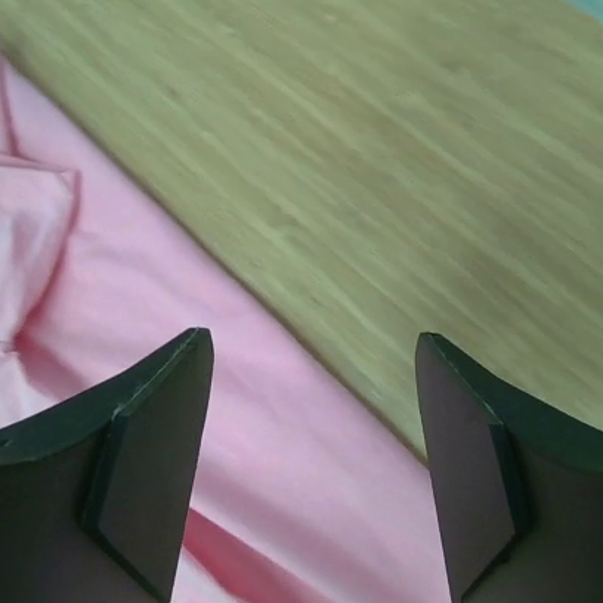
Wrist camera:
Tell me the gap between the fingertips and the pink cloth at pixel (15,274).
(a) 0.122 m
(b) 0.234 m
(b) 0.234 m
